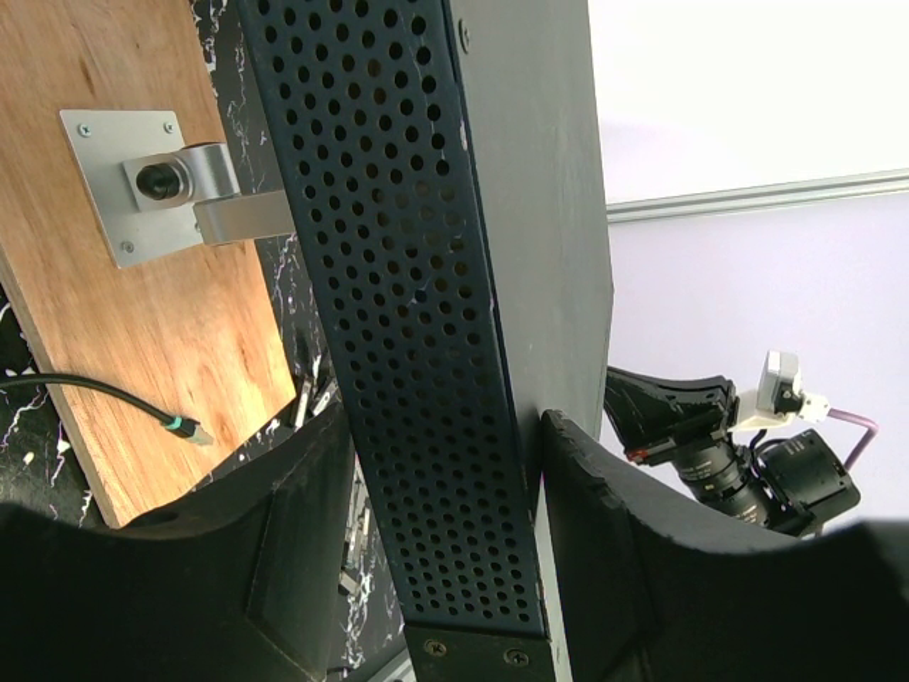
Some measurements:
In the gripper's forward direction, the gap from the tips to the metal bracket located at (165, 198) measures 226 mm.
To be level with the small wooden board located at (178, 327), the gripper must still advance 197 mm.
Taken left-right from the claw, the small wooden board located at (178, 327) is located 210 mm left.
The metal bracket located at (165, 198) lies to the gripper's left.
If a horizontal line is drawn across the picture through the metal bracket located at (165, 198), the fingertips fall below it.
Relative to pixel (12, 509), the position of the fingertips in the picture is higher.
